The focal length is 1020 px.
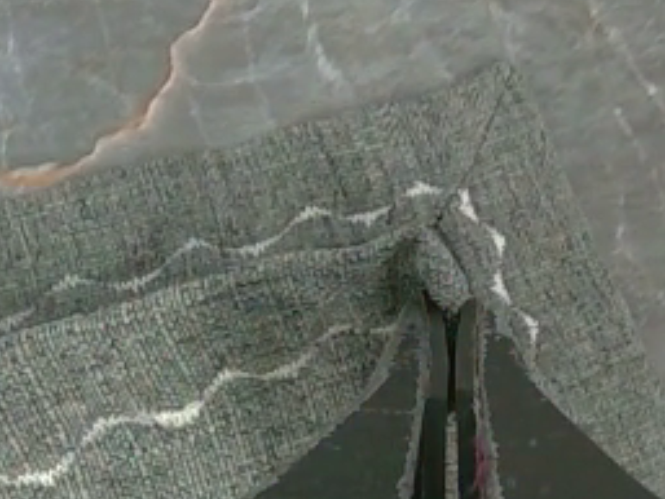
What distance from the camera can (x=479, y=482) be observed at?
0.087 meters

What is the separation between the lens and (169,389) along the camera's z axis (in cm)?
18.2

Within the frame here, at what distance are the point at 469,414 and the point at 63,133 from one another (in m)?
0.115

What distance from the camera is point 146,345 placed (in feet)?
0.600

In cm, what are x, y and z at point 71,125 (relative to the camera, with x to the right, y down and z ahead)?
(-4.7, -2.3, 19.2)

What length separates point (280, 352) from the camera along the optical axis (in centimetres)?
18.5

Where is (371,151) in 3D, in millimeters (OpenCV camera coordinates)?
(8, -19, 197)

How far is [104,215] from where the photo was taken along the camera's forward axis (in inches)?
7.42

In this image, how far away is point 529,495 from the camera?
0.081m

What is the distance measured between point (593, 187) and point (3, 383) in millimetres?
115

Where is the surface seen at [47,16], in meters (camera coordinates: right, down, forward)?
(-0.052, -0.044, 0.195)

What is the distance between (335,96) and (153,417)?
0.224 feet

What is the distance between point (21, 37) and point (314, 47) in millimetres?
54

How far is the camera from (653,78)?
0.208 m

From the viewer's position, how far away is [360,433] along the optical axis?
0.099 metres

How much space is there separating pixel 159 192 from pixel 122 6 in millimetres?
37

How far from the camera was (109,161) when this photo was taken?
0.191m
